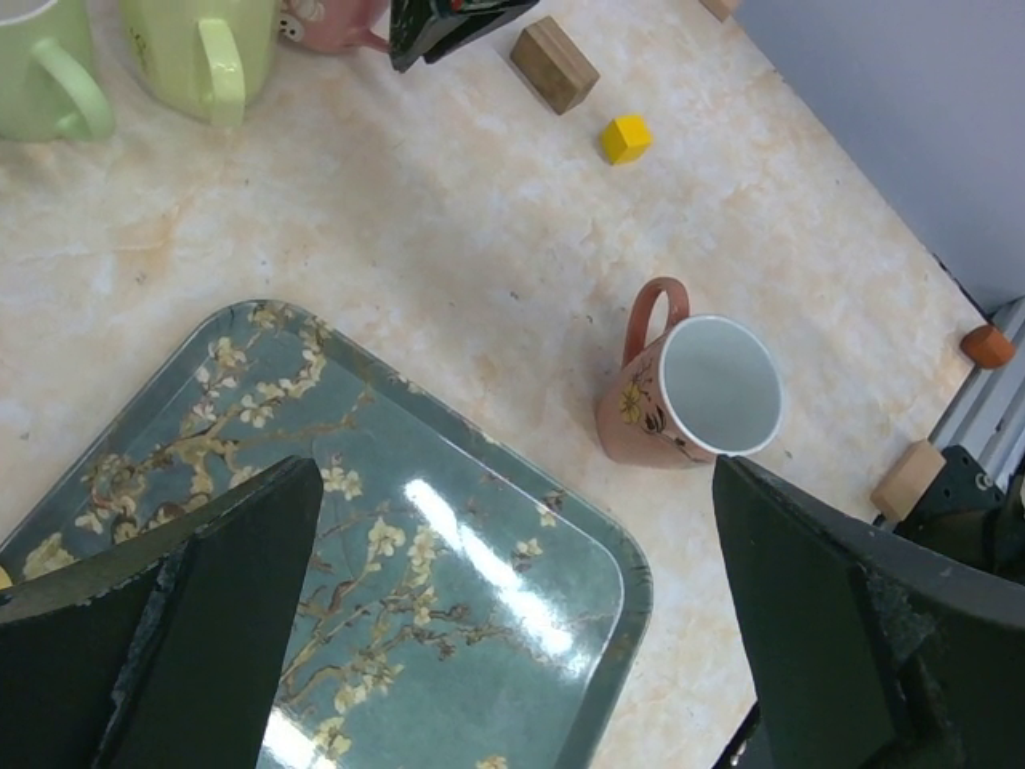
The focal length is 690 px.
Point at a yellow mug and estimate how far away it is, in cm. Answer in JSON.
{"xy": [199, 40], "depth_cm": 34.0}
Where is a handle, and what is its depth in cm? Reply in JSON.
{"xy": [670, 287], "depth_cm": 41.1}
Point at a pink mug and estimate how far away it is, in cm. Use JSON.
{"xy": [694, 404], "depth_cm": 43.2}
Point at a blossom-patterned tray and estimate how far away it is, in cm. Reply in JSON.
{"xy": [471, 620], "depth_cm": 38.9}
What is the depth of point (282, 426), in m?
0.383
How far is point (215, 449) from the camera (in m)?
0.367
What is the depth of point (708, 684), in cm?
43.5
